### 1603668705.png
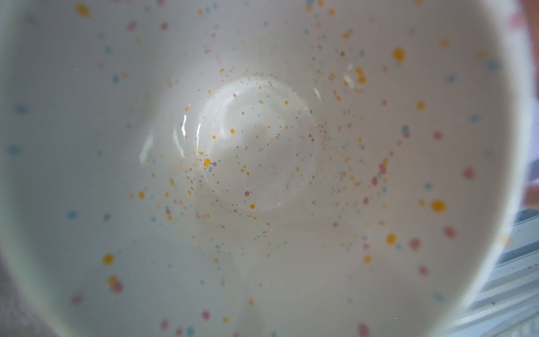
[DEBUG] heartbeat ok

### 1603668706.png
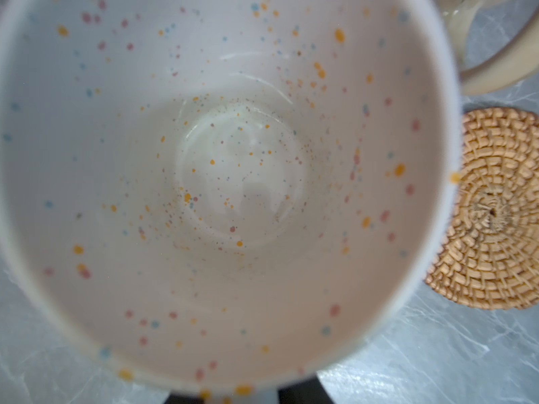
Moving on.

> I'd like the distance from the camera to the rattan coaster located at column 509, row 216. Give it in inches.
Looks like 6 inches.
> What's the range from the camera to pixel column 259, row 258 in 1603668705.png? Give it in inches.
2 inches or so.
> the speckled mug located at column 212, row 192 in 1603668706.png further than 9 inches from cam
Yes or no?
no
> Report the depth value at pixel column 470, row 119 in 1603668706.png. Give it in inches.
Maybe 5 inches.
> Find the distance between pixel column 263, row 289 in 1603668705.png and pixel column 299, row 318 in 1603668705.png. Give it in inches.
Looks like 1 inch.
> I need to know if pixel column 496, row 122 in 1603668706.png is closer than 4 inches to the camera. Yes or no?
no
